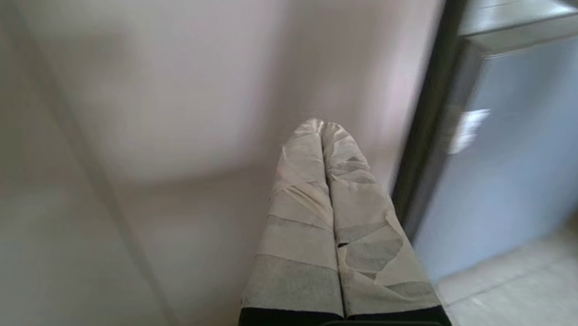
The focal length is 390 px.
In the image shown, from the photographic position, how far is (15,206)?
50.0cm

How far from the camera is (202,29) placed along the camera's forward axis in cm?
43.7

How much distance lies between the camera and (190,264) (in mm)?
750

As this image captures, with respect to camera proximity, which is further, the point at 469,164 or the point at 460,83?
the point at 469,164

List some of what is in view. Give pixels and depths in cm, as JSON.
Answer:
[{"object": "cabinet", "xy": [145, 87], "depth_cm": 45.9}]

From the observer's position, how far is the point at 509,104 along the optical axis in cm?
64.1

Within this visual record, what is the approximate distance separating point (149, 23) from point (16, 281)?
18.40 inches

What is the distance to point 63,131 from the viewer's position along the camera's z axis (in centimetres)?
45.5

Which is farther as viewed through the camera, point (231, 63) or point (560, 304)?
point (560, 304)

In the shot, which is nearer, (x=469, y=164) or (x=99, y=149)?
(x=99, y=149)

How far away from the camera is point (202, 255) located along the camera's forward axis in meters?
0.75

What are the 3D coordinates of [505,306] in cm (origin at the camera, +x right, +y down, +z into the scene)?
(61.7, 40.8, 110.8)

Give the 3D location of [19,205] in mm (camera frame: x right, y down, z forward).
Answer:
(-352, 55, 501)

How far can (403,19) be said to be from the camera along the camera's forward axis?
0.55 meters

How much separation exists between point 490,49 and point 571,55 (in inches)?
6.64

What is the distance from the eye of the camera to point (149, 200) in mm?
590

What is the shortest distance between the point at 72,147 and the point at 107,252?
0.23m

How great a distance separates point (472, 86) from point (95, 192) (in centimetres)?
56.9
